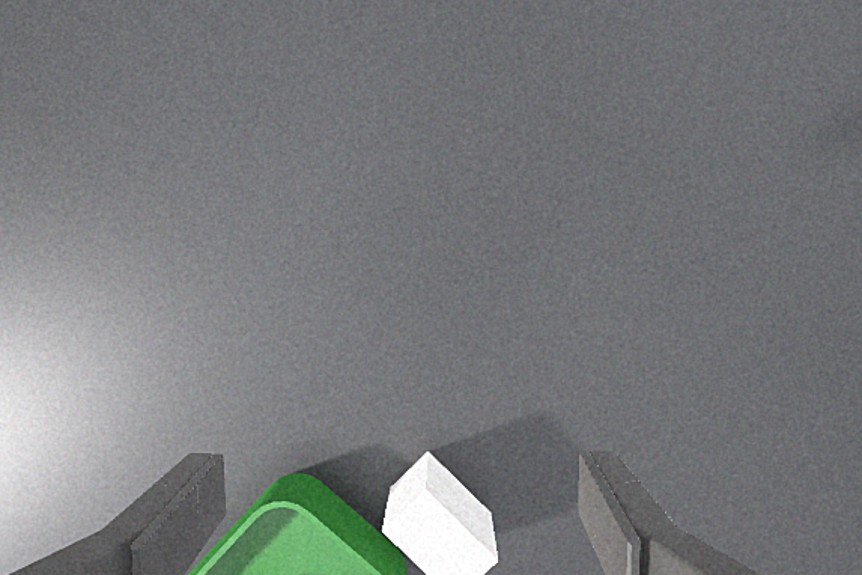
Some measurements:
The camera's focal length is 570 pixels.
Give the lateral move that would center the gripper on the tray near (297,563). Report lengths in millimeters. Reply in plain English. About 63 millimetres to the left, I think.
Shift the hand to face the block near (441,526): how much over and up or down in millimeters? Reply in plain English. Move 8 millimetres to the right and 73 millimetres down to align with the block near (441,526).
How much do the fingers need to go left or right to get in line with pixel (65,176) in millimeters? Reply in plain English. 168 millimetres to the left, more or less.
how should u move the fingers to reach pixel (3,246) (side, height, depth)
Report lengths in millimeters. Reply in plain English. Head 199 millimetres to the left, 42 millimetres up and 146 millimetres forward.
